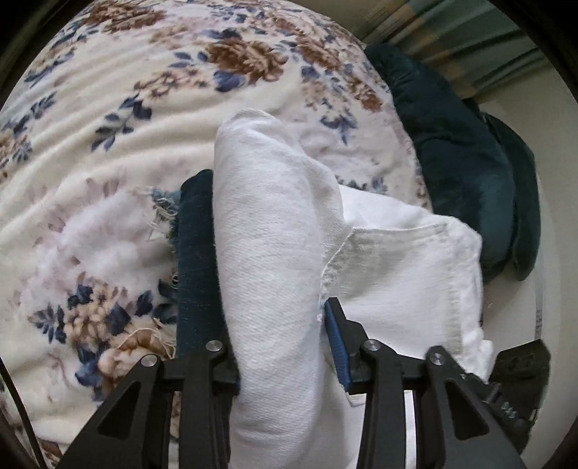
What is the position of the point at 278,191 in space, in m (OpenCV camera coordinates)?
(-0.006, -0.023, 0.098)

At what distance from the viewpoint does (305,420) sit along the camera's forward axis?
0.073 m

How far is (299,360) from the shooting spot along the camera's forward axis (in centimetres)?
8.1

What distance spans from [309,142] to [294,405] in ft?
1.018

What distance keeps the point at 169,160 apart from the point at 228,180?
141mm

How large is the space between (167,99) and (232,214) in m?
0.228

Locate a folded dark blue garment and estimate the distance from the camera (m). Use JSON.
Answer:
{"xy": [197, 260], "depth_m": 0.116}

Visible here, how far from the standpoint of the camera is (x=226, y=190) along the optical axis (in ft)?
0.317

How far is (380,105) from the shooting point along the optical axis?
46.9cm

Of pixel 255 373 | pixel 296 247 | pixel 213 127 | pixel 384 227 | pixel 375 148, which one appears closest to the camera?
pixel 255 373

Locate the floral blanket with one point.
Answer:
[108,126]

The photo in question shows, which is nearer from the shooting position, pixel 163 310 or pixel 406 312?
pixel 406 312

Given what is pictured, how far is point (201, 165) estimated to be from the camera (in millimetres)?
206

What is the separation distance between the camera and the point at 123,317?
0.138m

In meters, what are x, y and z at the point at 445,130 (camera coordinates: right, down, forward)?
(0.429, -0.315, 0.446)

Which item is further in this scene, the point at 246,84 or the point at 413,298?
the point at 246,84

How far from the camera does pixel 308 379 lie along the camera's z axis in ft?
0.267

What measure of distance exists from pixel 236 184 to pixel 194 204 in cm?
4.9

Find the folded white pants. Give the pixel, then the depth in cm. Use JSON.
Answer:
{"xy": [275, 231], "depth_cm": 9.2}

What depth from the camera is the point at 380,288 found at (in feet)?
0.425
